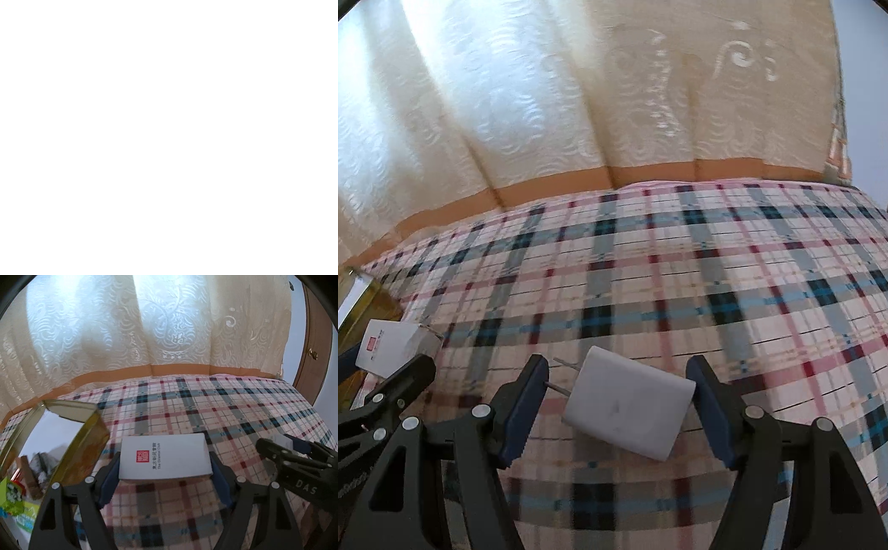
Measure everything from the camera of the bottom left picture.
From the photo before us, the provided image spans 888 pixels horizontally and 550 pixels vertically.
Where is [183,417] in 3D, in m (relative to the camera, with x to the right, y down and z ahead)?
(0.028, -0.003, 0.202)

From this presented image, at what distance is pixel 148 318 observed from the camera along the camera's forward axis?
0.20 metres

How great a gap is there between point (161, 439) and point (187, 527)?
93mm

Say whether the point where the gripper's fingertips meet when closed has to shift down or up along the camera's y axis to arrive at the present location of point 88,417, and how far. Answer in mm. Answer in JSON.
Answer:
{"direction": "up", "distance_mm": 37}

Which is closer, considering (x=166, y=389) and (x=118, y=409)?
(x=118, y=409)

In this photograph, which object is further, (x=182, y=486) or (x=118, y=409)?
(x=118, y=409)

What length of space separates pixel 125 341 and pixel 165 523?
0.30m

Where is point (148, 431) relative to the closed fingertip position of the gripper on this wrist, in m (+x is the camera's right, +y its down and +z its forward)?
(-0.025, -0.018, 0.053)

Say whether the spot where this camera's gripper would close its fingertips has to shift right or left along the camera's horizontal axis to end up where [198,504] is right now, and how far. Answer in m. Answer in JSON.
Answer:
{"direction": "right", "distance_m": 0.034}

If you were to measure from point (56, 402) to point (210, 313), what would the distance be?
0.36 meters

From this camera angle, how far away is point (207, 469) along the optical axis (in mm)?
93

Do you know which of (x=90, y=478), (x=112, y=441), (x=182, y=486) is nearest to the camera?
(x=90, y=478)

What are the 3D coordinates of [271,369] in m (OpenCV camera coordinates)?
(0.366, -0.172, 0.309)

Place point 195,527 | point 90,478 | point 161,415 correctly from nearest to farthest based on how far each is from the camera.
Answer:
point 90,478 < point 195,527 < point 161,415

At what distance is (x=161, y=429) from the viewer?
0.611ft

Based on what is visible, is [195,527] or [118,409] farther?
[118,409]

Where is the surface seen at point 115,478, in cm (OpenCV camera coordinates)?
(-3.9, 4.5, 8.8)

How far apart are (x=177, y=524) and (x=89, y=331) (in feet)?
1.18

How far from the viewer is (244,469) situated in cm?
13.2

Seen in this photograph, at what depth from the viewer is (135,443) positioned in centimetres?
11.0

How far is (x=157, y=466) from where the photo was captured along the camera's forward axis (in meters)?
0.10

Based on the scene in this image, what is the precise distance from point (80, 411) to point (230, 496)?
215 mm

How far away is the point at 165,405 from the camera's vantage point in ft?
0.74

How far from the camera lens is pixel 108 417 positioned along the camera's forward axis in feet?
0.68

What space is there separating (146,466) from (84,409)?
13.5 centimetres

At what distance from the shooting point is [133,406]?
22.6 cm

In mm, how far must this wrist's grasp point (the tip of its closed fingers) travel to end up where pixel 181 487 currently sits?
41
